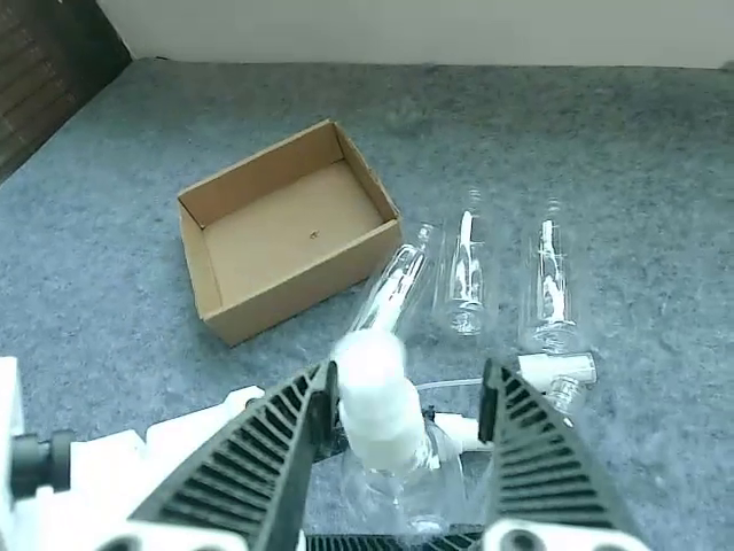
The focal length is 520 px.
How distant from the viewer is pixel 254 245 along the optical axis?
1.421 feet

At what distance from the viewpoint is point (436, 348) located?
33.7 centimetres

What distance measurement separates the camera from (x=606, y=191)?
37.7cm

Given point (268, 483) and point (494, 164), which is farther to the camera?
point (494, 164)

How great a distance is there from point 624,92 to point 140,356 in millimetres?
441

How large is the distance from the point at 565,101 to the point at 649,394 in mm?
262

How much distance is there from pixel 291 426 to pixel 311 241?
12.80 inches

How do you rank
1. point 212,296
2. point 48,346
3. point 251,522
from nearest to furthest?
point 251,522
point 212,296
point 48,346

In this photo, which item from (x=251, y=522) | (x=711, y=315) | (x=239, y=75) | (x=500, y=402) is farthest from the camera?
(x=239, y=75)

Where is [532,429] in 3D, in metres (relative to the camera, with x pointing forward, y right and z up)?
(0.096, 0.028, -0.028)

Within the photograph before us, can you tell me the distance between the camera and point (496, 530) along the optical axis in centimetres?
7.3

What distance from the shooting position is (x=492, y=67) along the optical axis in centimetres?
49.3

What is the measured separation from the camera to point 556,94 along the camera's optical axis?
0.45 metres

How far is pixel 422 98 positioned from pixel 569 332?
27.9cm

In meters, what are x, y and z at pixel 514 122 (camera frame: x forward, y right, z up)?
(0.442, 0.114, 0.131)

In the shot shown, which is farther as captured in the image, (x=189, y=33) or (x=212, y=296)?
(x=189, y=33)

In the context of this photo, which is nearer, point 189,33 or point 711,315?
point 711,315

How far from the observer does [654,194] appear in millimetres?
365

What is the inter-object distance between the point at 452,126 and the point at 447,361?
228mm

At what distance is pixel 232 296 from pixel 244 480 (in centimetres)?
33.3

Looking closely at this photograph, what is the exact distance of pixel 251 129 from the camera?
1.768 feet

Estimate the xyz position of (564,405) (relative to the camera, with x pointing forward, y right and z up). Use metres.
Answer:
(0.276, 0.098, -0.069)

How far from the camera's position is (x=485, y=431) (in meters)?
0.11
